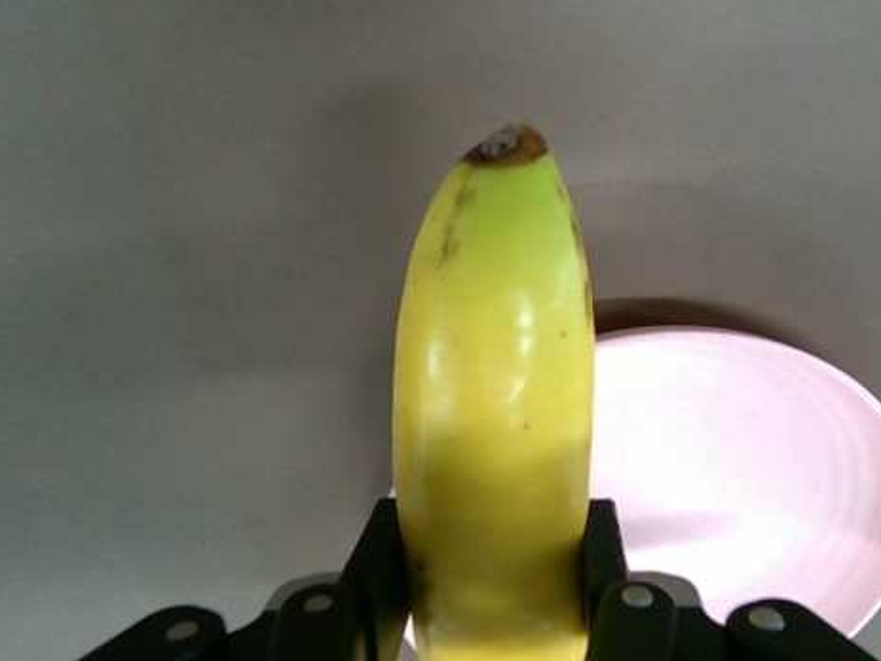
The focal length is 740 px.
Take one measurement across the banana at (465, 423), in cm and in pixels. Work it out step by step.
Physical size ≈ 3.5 cm
Edge pixels: (393, 423), (591, 423)
Size in pixels = 591 − 393 = 198 px
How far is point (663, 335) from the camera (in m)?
0.230
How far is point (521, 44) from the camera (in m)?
0.208
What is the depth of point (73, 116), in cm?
21.0
